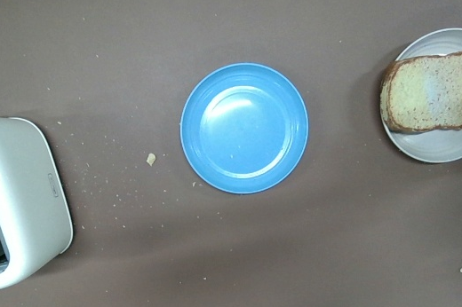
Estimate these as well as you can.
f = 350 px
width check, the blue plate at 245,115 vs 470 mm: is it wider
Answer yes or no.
No.
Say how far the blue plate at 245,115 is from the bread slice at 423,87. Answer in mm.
Roughly 267 mm.
